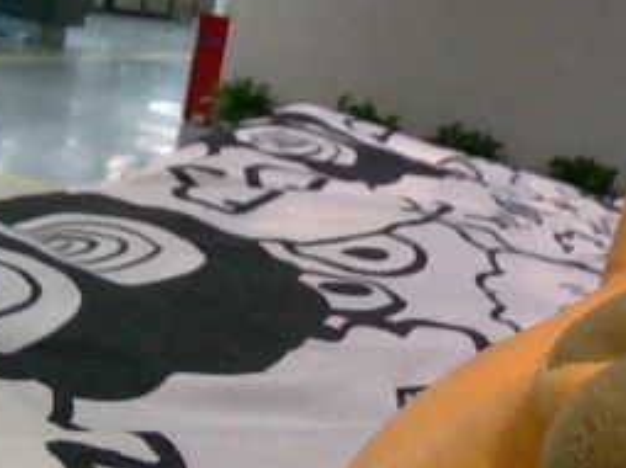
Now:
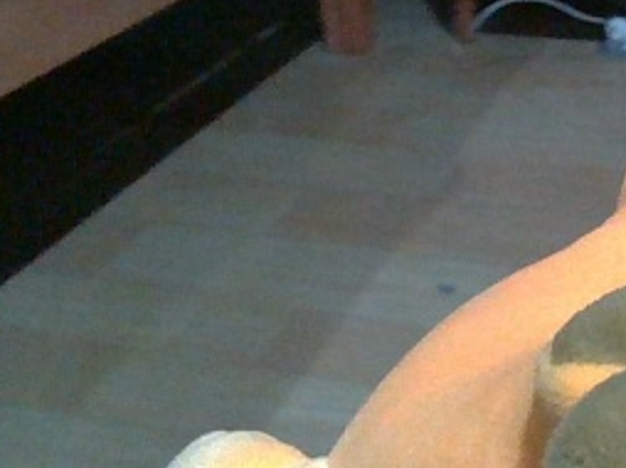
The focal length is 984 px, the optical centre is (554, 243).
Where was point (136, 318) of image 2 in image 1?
out of view
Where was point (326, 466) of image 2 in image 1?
moved
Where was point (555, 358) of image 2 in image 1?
moved
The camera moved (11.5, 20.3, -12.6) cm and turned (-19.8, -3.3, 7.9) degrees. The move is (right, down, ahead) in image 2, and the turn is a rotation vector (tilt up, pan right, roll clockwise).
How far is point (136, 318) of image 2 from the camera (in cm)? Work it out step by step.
Same point in image 1: out of view, so can't triangulate
Depth by eye: about 100.7 cm
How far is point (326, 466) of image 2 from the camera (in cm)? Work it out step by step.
Same point in image 1: it moved, so can't triangulate
Depth by eye: about 16.2 cm
